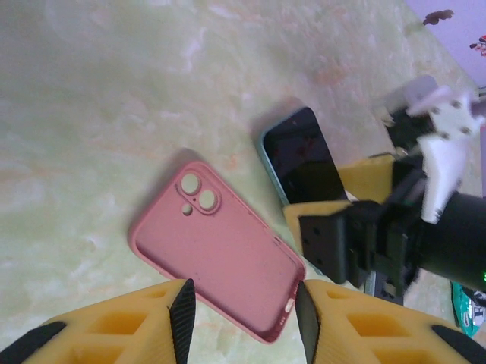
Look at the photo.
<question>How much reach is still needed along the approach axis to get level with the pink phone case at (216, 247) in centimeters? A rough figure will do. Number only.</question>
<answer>10</answer>
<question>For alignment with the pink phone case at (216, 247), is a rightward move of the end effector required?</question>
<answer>no</answer>
